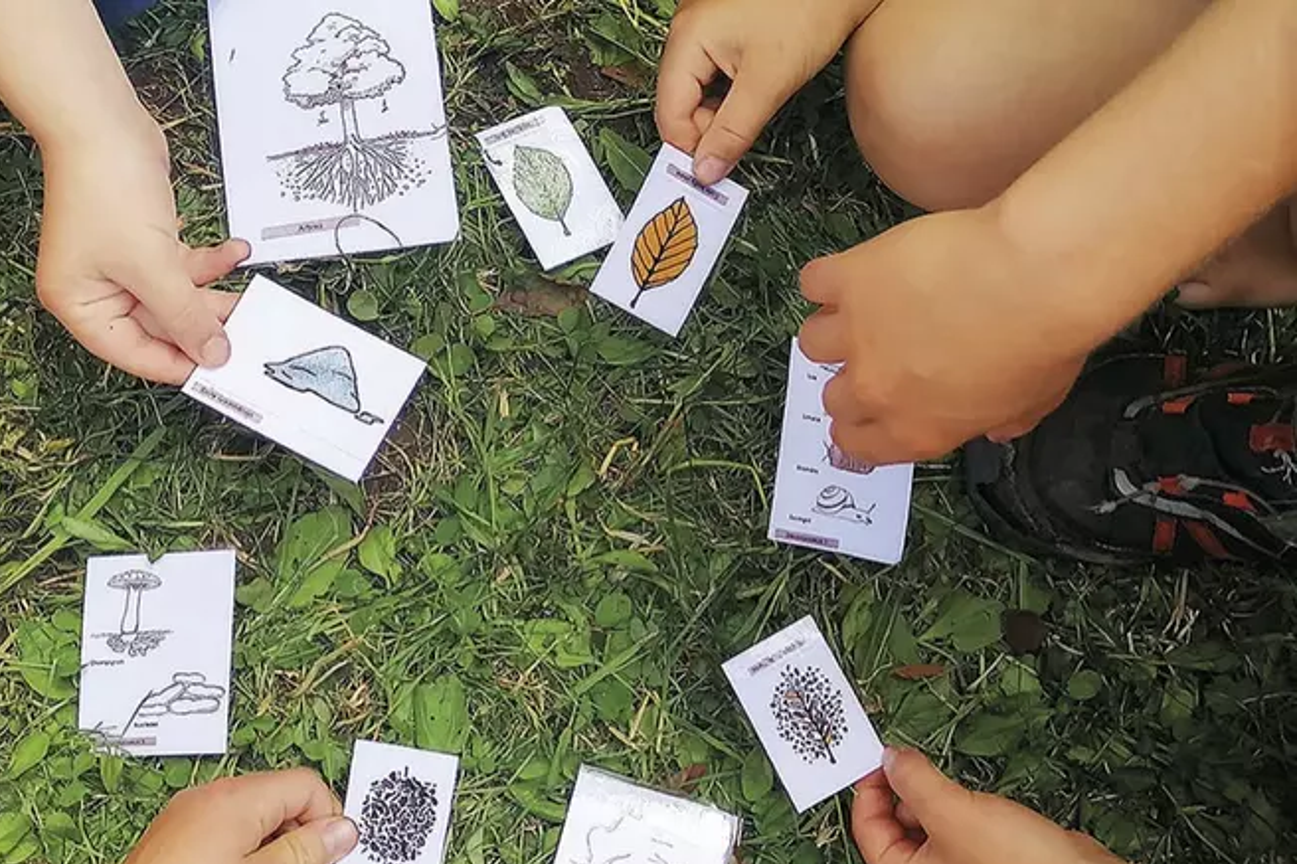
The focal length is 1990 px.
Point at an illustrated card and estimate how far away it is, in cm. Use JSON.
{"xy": [307, 380], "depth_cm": 96.5}
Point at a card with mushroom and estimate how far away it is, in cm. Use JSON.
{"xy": [157, 653], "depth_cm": 96.5}
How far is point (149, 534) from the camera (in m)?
0.979
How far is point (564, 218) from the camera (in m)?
0.989
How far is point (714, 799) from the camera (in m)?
0.967
